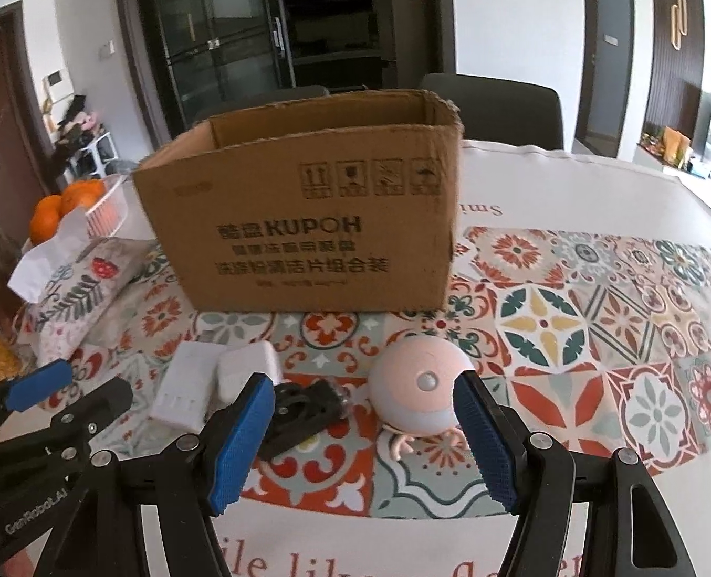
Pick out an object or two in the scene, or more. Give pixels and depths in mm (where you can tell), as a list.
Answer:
- flat white USB charger (182, 388): 211 mm
- open cardboard box (305, 226): 205 mm
- pink round gadget (424, 388): 178 mm
- white adapter block (245, 367)

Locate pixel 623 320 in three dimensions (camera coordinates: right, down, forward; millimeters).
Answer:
(248, 29, 223)

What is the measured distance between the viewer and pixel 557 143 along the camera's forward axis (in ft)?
1.996

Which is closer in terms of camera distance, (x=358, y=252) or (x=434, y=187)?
(x=434, y=187)

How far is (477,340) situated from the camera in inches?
9.27

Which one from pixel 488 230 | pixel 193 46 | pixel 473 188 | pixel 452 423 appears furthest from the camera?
pixel 193 46

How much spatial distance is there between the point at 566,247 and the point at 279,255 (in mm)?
299

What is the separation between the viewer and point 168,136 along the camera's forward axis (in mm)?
1430

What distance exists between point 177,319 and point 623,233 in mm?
538

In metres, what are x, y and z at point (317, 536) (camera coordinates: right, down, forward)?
(-0.023, 0.144, 0.147)

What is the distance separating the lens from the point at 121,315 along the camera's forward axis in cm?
30.1

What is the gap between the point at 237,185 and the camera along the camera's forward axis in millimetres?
186

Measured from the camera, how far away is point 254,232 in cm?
21.1

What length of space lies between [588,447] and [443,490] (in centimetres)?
10.6

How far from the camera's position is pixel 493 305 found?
10.15 inches

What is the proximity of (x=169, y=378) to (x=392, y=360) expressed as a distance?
17.3 centimetres

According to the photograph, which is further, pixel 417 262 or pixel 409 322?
pixel 409 322

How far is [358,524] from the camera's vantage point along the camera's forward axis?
0.497 ft
